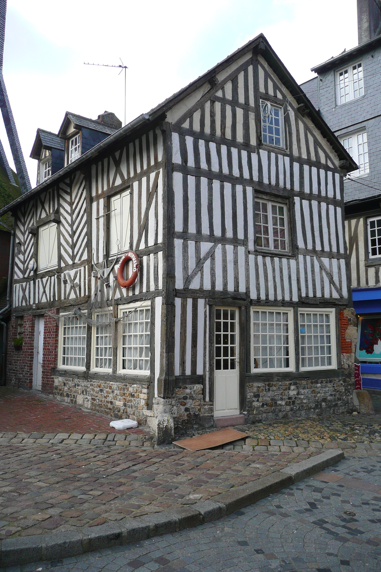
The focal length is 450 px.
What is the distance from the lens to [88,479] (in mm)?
5117

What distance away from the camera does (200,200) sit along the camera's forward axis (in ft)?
26.9

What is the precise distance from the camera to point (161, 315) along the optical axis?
7547mm

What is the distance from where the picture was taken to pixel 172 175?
785 centimetres

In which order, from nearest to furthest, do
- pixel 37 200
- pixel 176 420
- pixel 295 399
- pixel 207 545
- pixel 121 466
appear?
pixel 207 545, pixel 121 466, pixel 176 420, pixel 295 399, pixel 37 200

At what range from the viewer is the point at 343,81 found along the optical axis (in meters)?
16.3

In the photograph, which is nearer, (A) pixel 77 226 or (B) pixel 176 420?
(B) pixel 176 420

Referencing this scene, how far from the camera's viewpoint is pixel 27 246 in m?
13.2

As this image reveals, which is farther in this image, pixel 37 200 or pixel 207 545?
pixel 37 200

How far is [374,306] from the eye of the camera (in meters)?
14.0

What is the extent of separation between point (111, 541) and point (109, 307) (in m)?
6.00

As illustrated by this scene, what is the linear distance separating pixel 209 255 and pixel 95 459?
3942mm

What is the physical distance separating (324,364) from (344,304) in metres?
1.49

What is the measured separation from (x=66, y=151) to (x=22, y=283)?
13.4ft

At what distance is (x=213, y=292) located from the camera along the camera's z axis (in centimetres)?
816

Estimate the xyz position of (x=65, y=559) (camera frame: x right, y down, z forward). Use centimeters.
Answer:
(-94, 206, 338)

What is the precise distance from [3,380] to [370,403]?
1039cm

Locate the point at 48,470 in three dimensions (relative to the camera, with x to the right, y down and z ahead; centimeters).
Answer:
(-171, 222, 542)

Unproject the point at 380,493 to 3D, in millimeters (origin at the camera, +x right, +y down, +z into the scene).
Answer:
(2100, 2295, 4977)

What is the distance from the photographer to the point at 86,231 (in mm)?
10297

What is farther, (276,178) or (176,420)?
(276,178)

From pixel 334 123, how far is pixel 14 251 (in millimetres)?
11929

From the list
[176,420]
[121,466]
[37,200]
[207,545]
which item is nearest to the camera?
[207,545]
